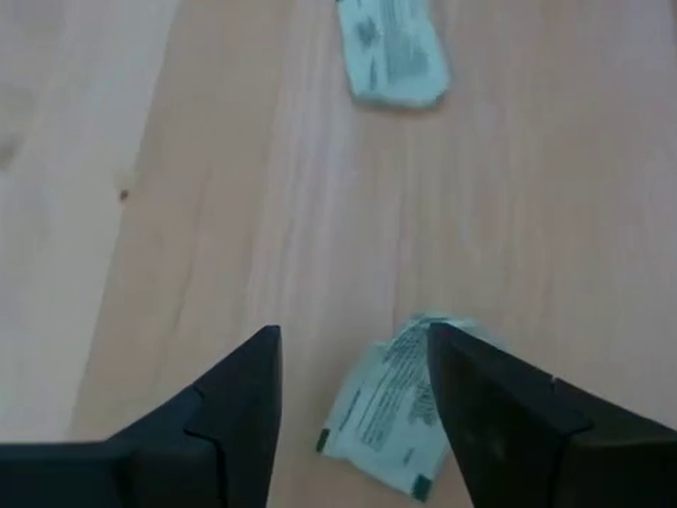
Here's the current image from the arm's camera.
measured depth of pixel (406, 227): 14.8 cm
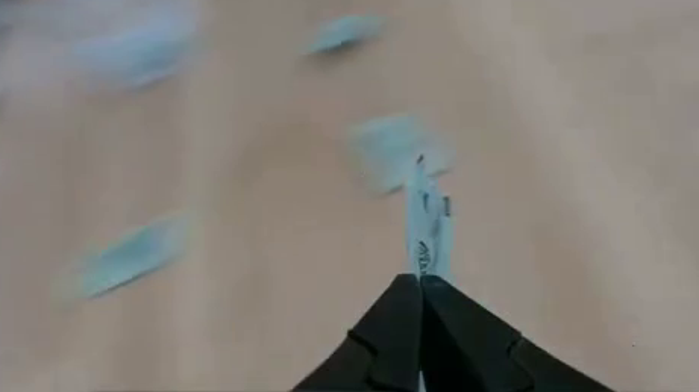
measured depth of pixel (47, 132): 36.9 cm
